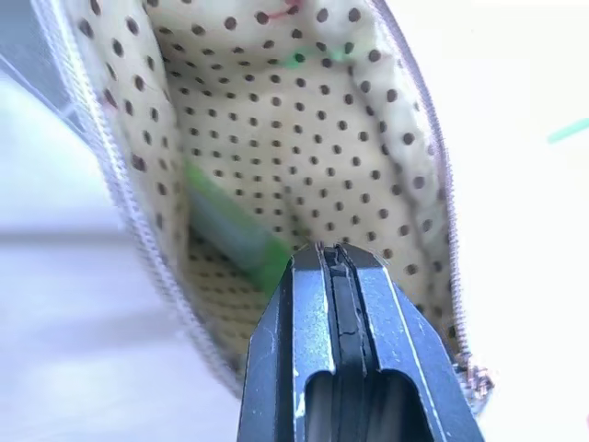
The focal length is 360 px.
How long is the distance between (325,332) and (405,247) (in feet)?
0.217

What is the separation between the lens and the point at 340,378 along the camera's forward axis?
2.28 inches

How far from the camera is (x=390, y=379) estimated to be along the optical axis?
57 millimetres

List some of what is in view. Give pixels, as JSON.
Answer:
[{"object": "green marker", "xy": [234, 238]}]

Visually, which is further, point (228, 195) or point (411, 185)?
point (228, 195)

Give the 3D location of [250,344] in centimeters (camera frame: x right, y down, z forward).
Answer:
(-0.7, 2.2, 6.4)

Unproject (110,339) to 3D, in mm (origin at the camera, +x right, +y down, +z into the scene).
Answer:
(-72, 48, 146)

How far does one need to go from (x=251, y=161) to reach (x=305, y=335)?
4.23 inches

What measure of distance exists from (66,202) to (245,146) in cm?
8.1

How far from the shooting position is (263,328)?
0.066 m

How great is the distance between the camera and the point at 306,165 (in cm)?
14.9

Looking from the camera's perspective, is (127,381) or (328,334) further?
(127,381)

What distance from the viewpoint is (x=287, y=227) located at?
0.161 metres

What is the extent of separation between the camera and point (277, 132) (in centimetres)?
15.1

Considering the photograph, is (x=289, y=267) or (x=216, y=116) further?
(x=216, y=116)

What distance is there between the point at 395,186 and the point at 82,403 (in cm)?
13.8

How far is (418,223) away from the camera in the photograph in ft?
0.375

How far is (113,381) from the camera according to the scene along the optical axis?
141 millimetres
